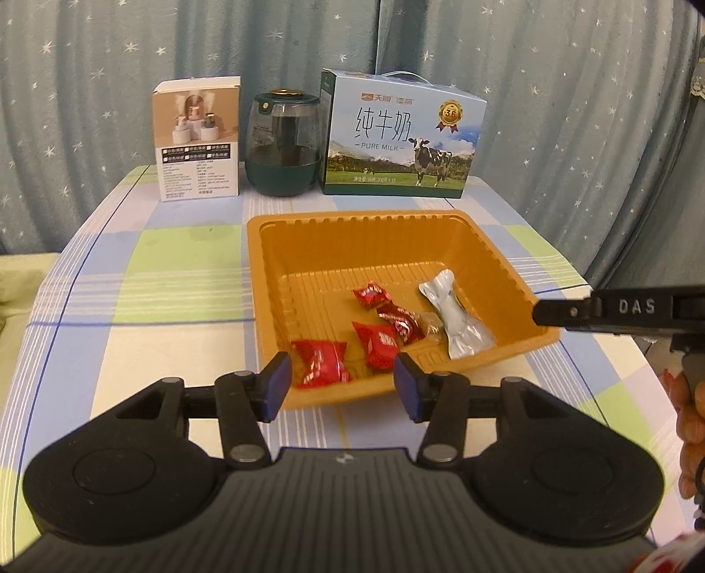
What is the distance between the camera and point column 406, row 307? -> ~0.356 m.
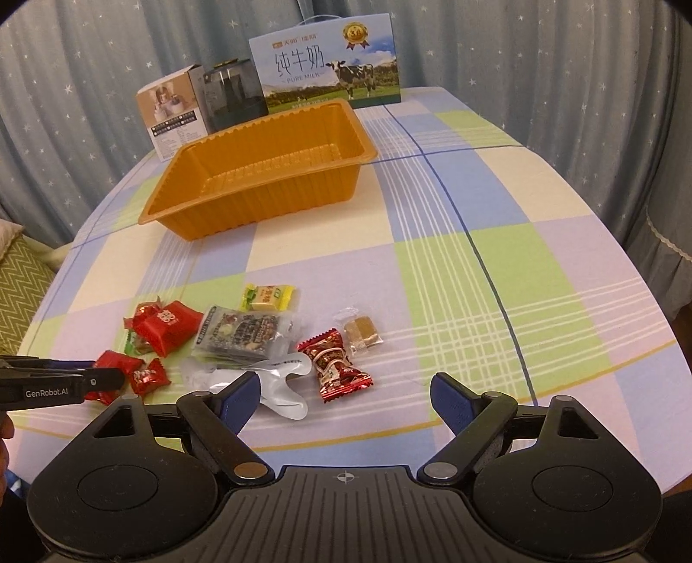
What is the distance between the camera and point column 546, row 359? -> ~0.197 m.
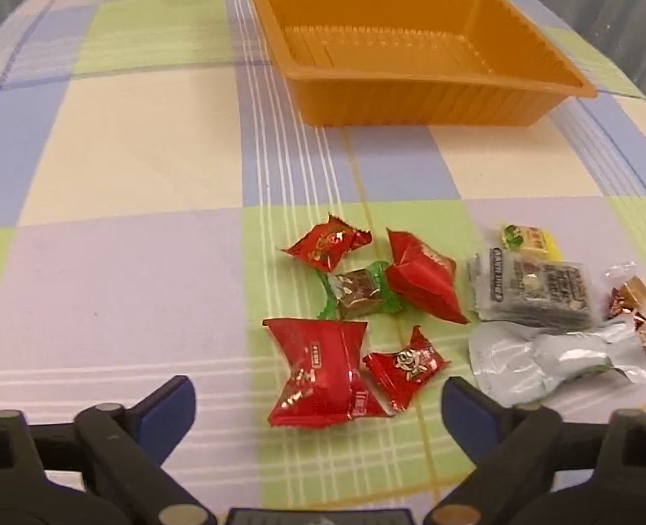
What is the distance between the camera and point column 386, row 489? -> ~0.189 m.
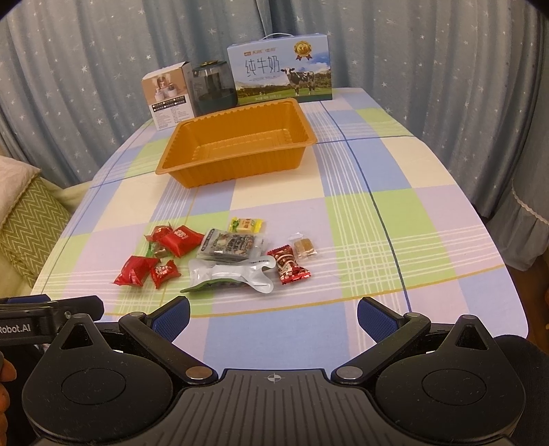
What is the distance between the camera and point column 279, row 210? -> ~0.377 m.
